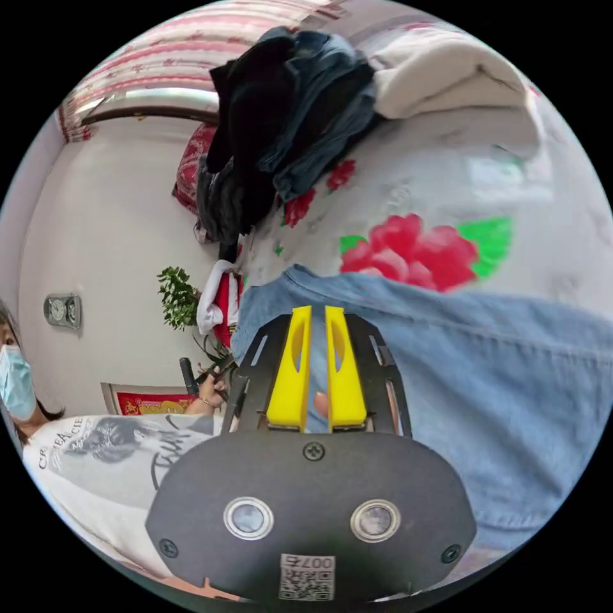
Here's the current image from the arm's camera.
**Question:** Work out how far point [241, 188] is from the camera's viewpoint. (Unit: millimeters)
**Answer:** Roughly 415 mm.

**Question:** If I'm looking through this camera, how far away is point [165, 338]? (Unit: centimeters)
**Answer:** About 111.6 cm from the camera.

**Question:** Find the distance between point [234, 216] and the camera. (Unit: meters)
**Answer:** The camera is 0.518 m from point [234, 216].

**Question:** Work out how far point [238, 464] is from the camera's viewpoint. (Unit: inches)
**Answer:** Estimated at 1.6 in.

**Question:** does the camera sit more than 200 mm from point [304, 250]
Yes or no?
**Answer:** yes

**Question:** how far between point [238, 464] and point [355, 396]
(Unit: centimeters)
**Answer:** Straight line: 4.8 cm.

